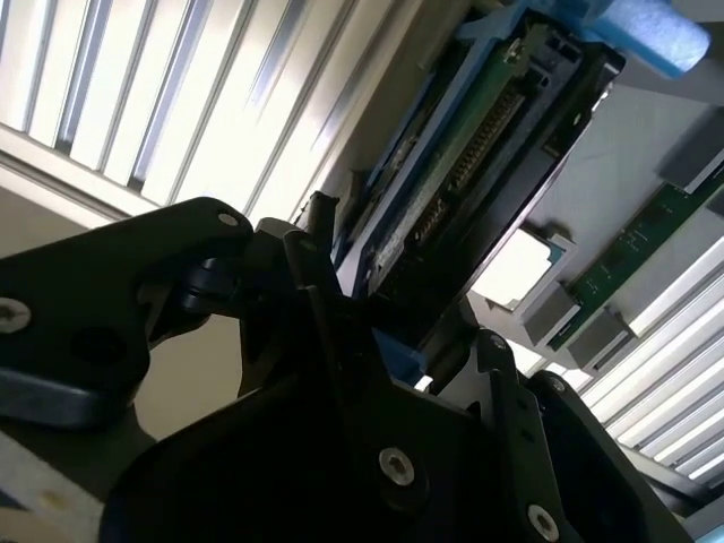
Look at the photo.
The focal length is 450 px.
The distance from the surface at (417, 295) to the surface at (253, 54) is 172 millimeters.
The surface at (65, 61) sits 224 millimeters from the camera.
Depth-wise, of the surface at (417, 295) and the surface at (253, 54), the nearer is the surface at (417, 295).
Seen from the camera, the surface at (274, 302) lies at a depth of 103 millimeters.
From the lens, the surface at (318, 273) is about 108 millimeters away.
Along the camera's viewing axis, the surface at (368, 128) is 225 millimeters out.
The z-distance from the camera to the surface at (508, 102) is 86 millimeters.
